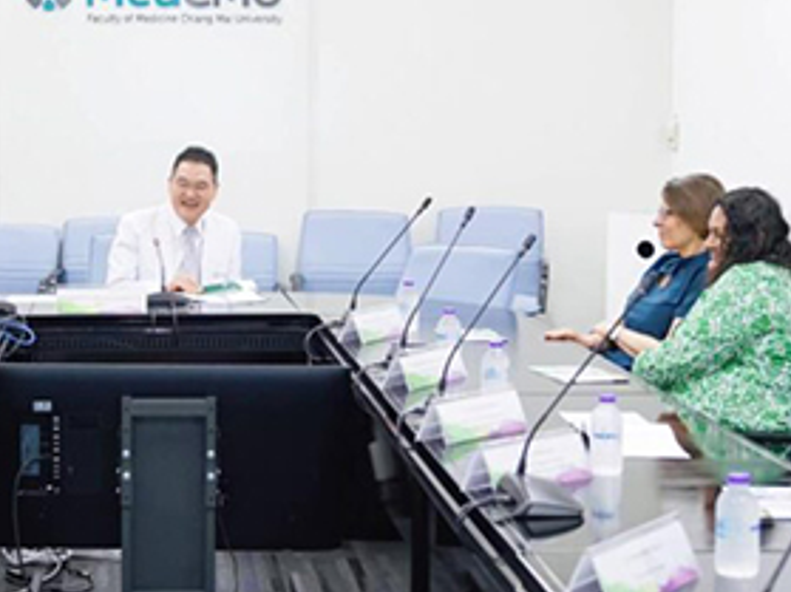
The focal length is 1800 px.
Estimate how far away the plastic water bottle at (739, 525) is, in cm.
241.4
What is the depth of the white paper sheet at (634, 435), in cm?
347.9
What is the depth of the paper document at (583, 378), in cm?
446.1
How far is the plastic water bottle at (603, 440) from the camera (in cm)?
309.6
